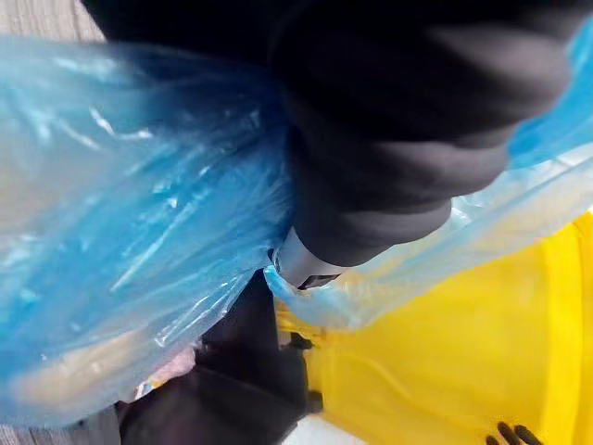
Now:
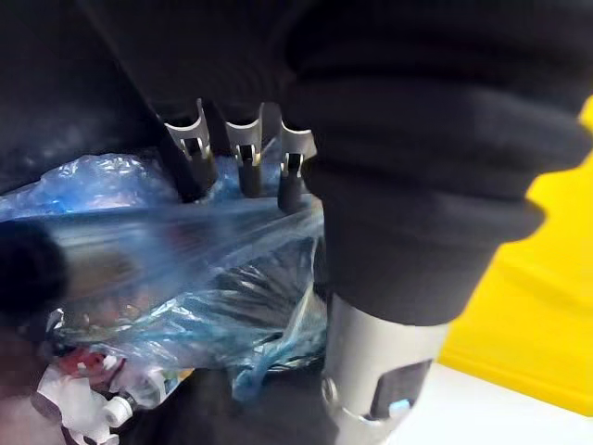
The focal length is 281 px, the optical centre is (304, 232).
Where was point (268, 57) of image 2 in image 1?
moved
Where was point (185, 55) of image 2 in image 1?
on the gripper
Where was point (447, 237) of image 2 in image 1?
moved
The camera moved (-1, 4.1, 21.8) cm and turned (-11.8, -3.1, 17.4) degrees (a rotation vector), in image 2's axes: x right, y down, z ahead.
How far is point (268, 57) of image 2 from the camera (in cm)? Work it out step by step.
Same point in image 1: it moved, so can't triangulate
Estimated depth: about 6.4 cm
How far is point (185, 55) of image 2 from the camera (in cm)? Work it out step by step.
Same point in image 1: it moves with the camera, so can't triangulate
Estimated depth: about 6.9 cm
